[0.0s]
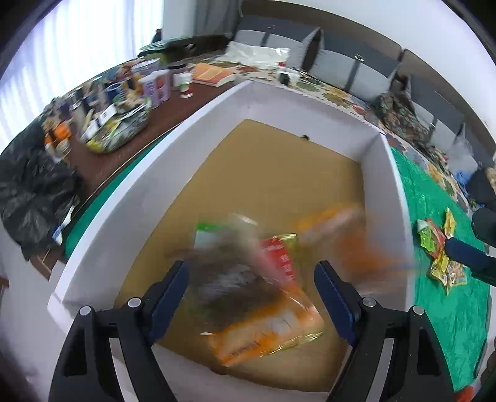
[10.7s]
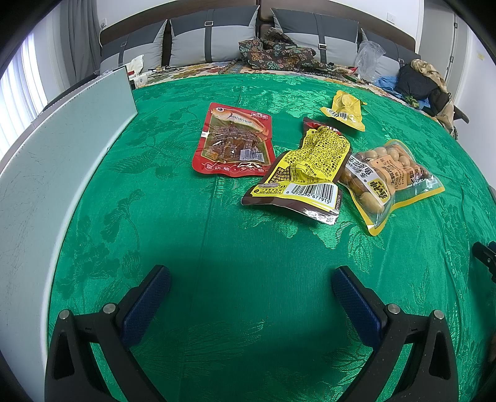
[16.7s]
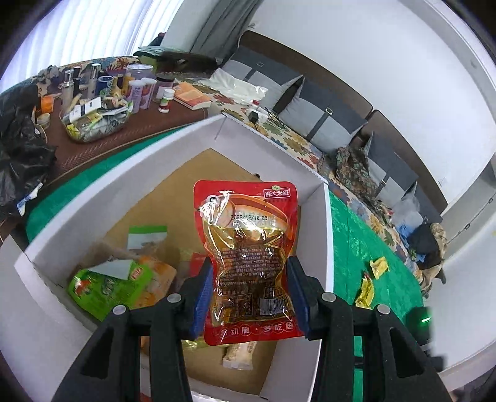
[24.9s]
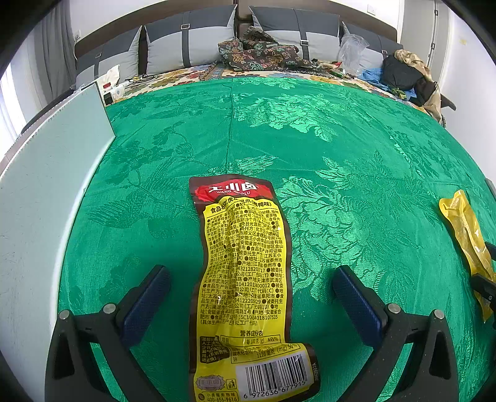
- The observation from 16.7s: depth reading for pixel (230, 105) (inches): 39.7
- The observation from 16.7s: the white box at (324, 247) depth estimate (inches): 11.5
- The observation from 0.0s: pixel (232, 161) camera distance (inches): 12.8
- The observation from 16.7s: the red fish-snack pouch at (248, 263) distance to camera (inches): 4.8
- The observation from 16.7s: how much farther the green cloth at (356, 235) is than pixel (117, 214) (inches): 14.2
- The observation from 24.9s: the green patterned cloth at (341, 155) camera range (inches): 7.4
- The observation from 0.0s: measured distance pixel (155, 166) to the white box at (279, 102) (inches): 11.5
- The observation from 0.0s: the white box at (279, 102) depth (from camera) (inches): 13.9
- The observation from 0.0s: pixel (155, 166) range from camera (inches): 7.5
